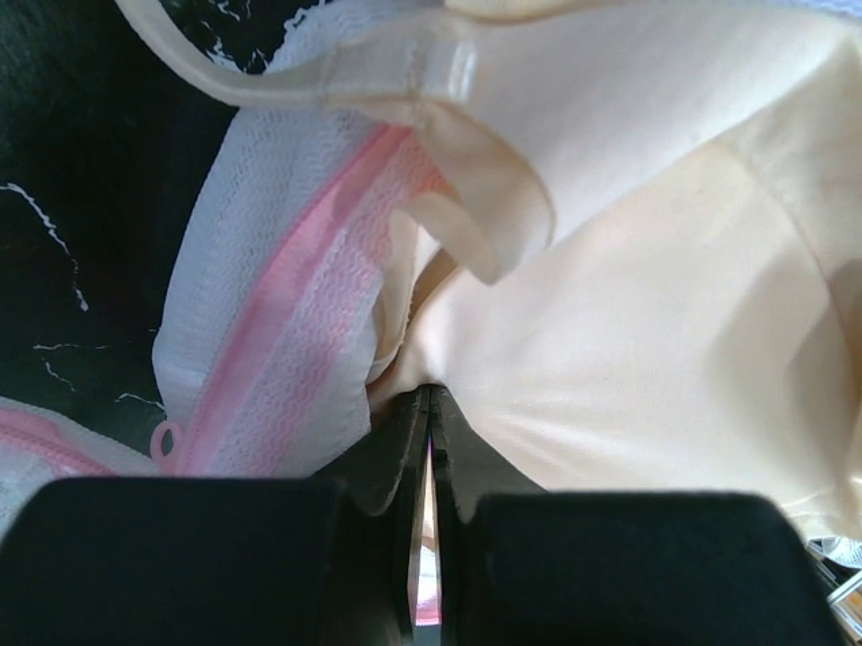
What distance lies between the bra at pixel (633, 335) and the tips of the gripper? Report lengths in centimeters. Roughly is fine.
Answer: about 6 centimeters
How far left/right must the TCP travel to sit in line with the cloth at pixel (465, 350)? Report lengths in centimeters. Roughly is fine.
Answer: 1 centimeter right
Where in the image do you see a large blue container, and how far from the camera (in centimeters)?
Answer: I don't see the large blue container anywhere in the frame.
